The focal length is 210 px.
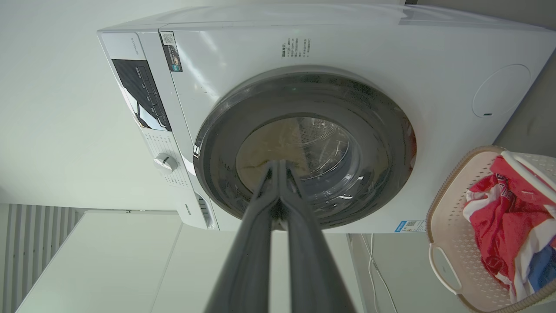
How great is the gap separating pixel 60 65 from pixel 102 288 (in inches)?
46.61

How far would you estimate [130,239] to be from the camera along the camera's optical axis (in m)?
1.413

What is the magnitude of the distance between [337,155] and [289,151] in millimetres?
128

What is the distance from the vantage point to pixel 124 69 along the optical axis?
0.406m

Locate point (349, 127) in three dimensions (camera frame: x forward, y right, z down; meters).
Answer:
(0.427, 0.146, -0.052)

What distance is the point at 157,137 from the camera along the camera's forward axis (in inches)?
19.66

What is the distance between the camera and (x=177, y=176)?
0.574m

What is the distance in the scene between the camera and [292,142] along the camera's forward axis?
20.83 inches

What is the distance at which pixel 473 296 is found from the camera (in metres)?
0.415

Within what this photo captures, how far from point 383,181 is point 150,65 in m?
0.543

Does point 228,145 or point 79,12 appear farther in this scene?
point 79,12

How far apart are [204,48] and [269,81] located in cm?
12.8

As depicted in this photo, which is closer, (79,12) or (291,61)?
(291,61)

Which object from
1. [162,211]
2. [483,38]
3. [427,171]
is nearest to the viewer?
[483,38]

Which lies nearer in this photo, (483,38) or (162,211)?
(483,38)

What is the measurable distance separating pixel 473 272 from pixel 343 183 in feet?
1.123

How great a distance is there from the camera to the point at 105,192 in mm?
1468

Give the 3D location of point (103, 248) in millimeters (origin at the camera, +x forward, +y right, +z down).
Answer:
(1354, -1118, 618)

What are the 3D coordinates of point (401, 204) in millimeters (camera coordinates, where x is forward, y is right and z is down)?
(616, 364, 149)

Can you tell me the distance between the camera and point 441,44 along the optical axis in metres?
0.352

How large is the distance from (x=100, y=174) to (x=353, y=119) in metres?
1.594

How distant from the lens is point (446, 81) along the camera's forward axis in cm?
39.1

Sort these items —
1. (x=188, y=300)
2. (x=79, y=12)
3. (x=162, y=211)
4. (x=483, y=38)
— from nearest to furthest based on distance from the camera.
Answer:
(x=483, y=38), (x=79, y=12), (x=188, y=300), (x=162, y=211)
